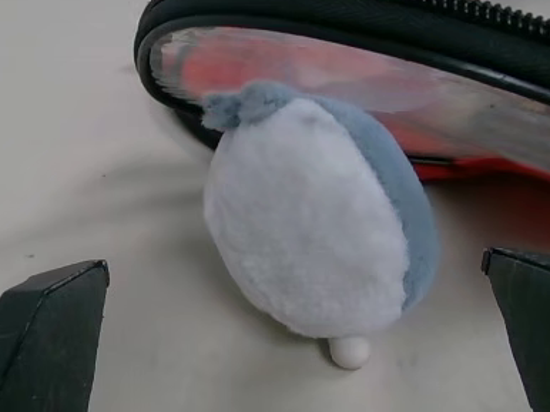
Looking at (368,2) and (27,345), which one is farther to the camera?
(368,2)

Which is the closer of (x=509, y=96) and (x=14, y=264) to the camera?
(x=509, y=96)

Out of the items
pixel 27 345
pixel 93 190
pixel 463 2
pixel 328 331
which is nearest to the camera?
pixel 27 345

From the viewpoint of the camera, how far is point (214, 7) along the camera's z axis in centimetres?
13.7

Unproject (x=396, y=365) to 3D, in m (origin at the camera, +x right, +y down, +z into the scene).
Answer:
(0.039, 0.051, 0.181)

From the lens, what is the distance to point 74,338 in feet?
0.280

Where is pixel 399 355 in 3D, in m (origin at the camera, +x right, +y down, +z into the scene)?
(0.040, 0.049, 0.184)

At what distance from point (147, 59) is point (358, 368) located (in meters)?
0.117

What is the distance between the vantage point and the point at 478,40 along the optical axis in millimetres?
117

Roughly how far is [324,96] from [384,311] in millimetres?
62

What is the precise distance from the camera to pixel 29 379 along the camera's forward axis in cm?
6.8

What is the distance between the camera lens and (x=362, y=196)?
5.49 inches

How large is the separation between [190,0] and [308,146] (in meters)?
0.049

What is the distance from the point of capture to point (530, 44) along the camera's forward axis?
0.384 ft

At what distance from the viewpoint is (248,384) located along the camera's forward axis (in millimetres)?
171

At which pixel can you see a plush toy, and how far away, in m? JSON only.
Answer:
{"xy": [321, 214], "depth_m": 0.141}

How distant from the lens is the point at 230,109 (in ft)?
0.484

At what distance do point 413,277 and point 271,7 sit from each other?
0.256 ft
